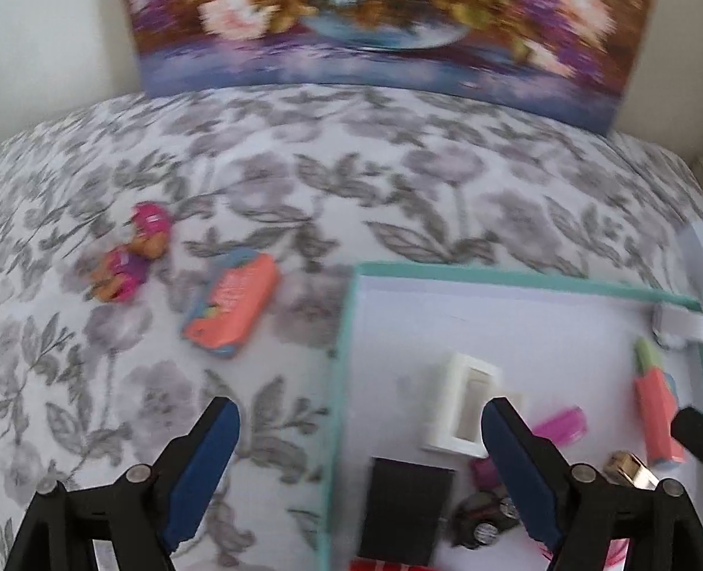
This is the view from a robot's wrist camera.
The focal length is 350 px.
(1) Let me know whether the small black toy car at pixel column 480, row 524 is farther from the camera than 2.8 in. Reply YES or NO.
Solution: YES
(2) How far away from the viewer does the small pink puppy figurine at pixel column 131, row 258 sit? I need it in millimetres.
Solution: The small pink puppy figurine at pixel column 131, row 258 sits about 221 mm away.
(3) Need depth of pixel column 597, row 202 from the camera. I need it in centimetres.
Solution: It's about 26.7 cm away.
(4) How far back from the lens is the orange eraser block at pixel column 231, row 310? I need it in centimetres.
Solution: 20.2 cm, roughly.
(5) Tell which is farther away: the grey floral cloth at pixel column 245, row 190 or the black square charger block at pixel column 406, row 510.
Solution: The more distant is the grey floral cloth.
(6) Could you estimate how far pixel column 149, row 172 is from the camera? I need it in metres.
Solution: Roughly 0.296 m.
